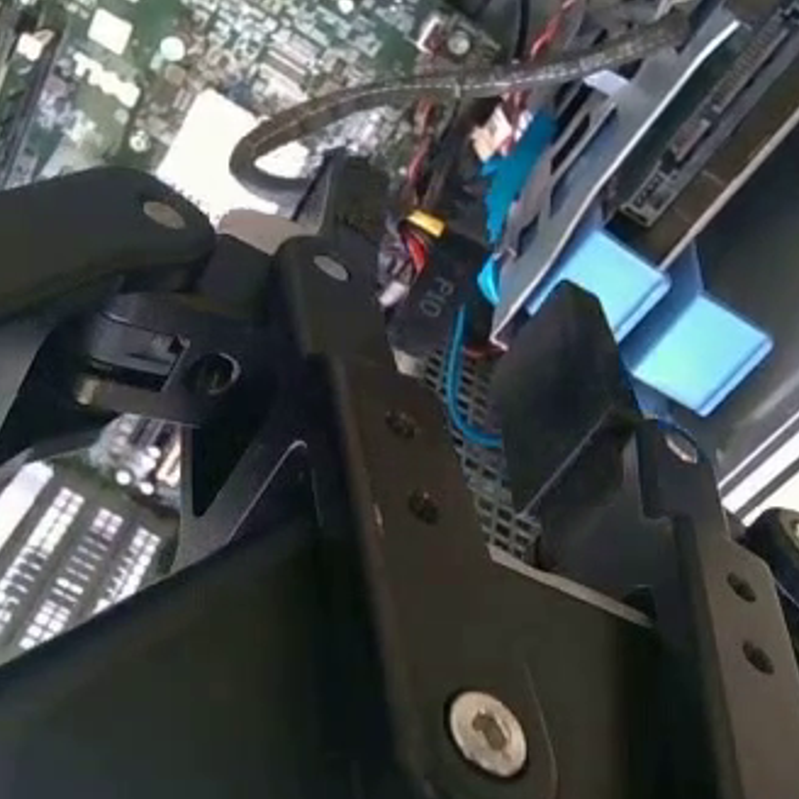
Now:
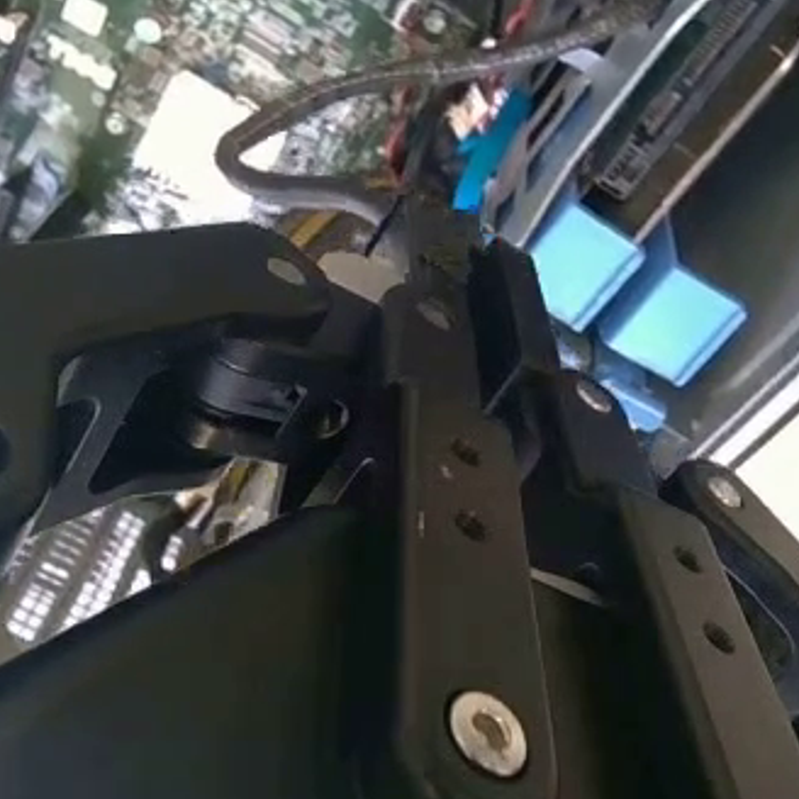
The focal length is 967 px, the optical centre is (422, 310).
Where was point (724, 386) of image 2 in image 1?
[749, 416]
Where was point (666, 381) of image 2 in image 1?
[689, 410]
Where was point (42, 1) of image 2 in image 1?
[68, 19]
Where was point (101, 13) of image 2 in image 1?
[126, 31]
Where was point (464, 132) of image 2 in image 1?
[487, 154]
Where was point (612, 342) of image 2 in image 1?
[636, 370]
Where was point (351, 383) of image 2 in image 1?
moved
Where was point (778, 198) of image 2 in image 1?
out of view
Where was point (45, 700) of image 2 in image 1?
on the gripper
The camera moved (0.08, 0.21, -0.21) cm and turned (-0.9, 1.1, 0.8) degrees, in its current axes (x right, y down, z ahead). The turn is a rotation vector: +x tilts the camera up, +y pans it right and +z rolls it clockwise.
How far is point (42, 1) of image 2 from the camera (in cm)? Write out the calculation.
Same point in image 1: (68, 19)
Lens distortion: small
With the camera's turn undone = (68, 19) rotated by (0.9, -1.1, -0.8) degrees = (41, 5)
Disparity in y = 5 − 1 = 4 px, too small to triangulate
Depth by eye ≈ 34.1 cm
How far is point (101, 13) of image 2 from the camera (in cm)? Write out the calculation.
Same point in image 1: (126, 31)
Lens distortion: small
With the camera's turn undone = (126, 31) rotated by (0.9, -1.1, -0.8) degrees = (100, 17)
Disparity in y = 17 − 13 = 4 px, too small to triangulate
Depth by eye ≈ 34.1 cm
